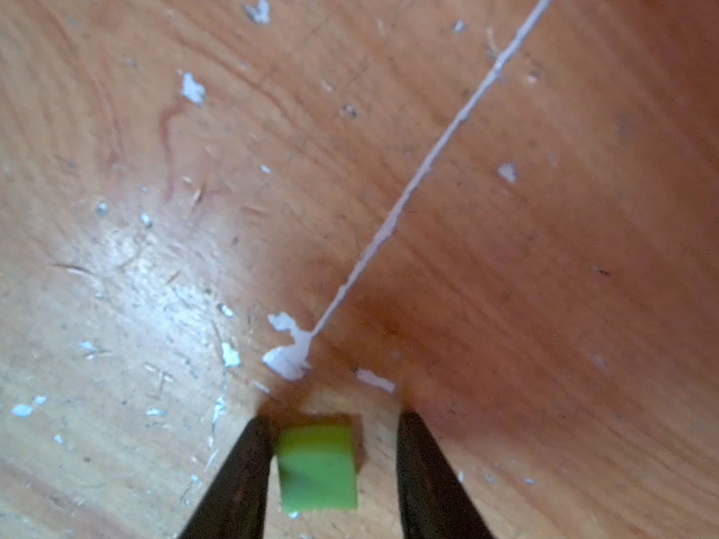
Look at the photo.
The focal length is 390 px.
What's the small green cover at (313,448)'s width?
0.018 m
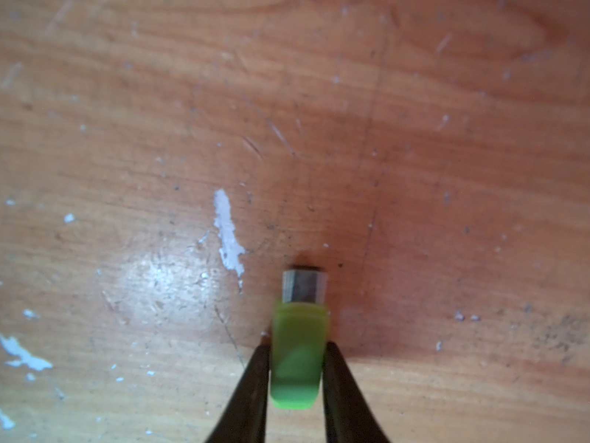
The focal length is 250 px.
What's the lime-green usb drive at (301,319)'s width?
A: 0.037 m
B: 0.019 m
B
